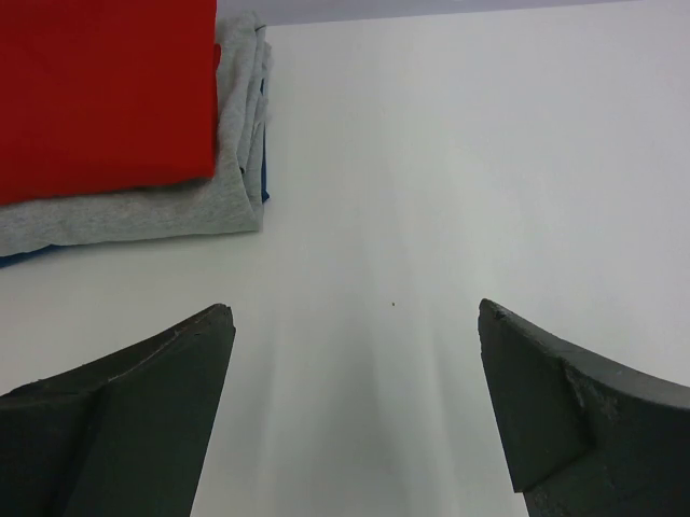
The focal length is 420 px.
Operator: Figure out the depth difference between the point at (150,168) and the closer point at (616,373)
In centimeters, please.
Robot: 16 centimetres
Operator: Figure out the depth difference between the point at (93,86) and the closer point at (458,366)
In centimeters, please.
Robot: 4 centimetres
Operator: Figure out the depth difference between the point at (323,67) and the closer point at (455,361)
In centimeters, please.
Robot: 16 centimetres
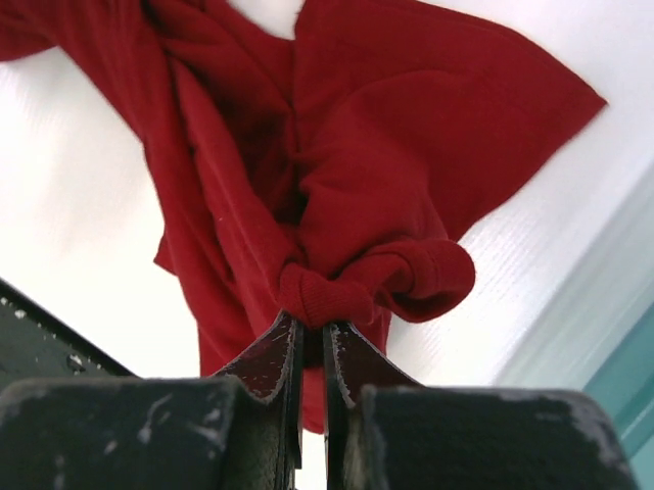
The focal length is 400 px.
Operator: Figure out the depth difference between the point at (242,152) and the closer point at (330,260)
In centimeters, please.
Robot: 8 centimetres
